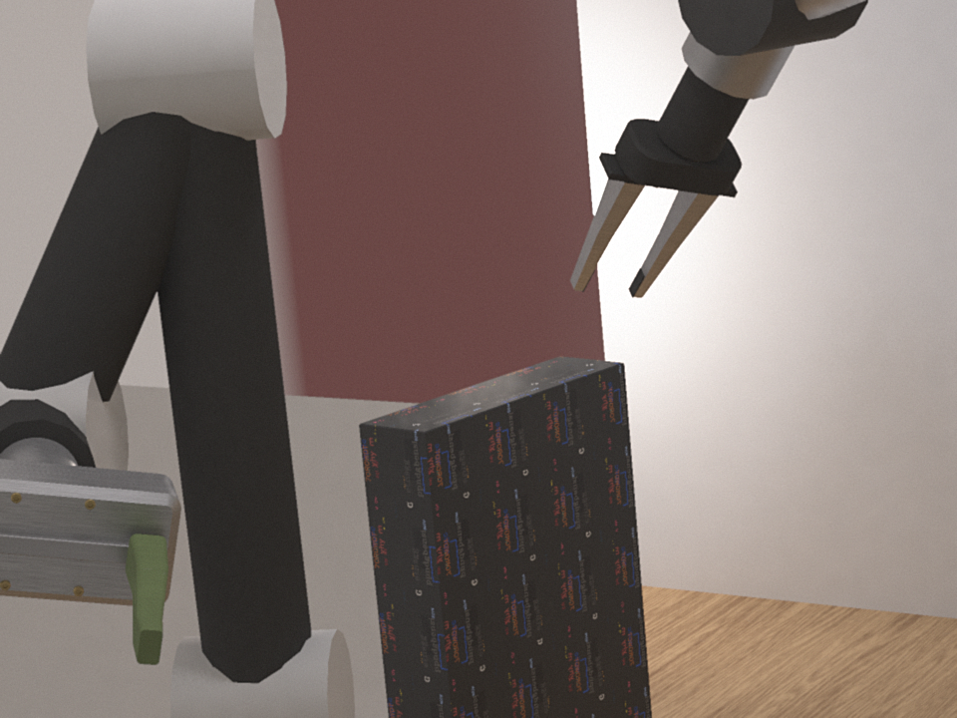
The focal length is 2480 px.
point (8, 589) camera range ... 1.2 m
point (273, 537) / point (8, 589) distance ... 0.2 m
point (653, 128) observed depth ... 1.7 m
relative depth point (98, 637) wrt point (699, 508) ... 3.1 m
